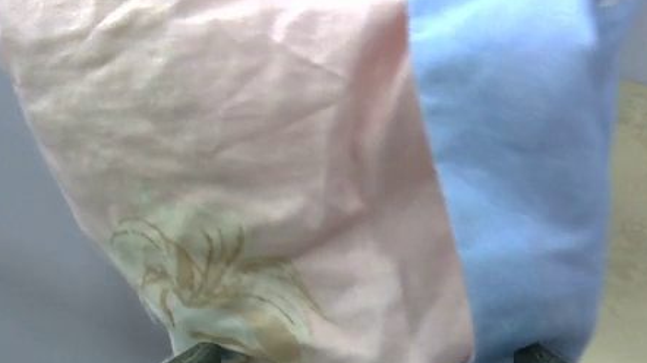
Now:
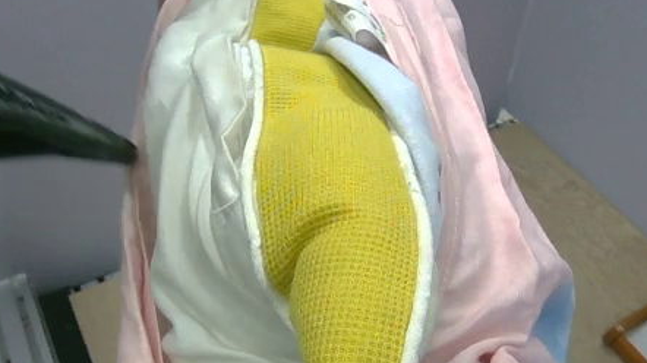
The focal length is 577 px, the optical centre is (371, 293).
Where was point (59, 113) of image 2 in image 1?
moved
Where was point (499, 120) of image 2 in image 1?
hidden
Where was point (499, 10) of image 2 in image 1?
out of view
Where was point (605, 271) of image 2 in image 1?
out of view
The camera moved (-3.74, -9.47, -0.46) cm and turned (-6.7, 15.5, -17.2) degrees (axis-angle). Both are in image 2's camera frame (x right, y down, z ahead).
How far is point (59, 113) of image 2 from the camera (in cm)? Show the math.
Match in image 1: it moved, so can't triangulate
Estimated depth: about 17.4 cm
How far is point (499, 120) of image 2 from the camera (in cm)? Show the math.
Match in image 1: hidden, so can't triangulate
Estimated depth: about 92.9 cm
